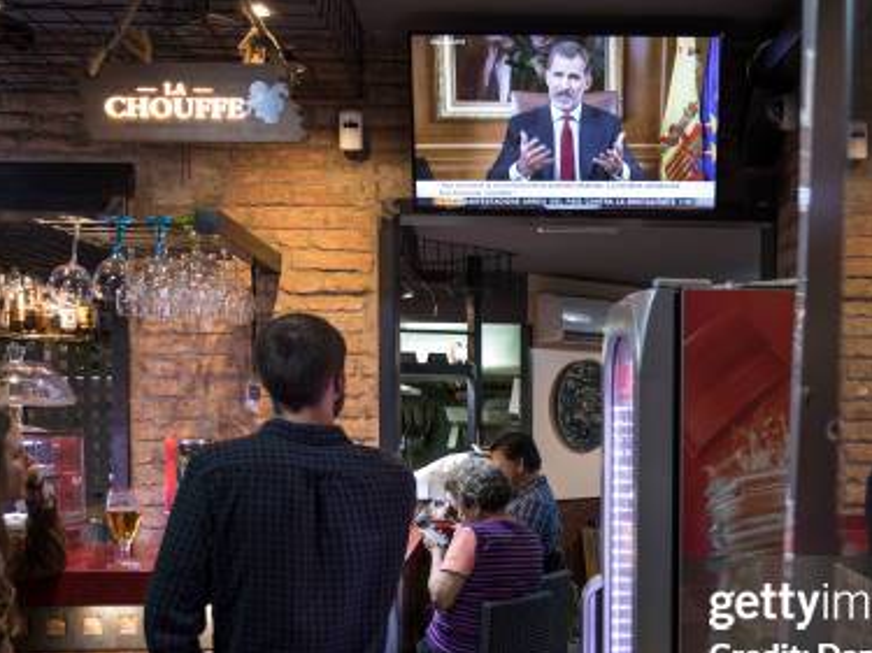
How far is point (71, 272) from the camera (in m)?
4.039
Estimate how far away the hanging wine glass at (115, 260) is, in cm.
401.2
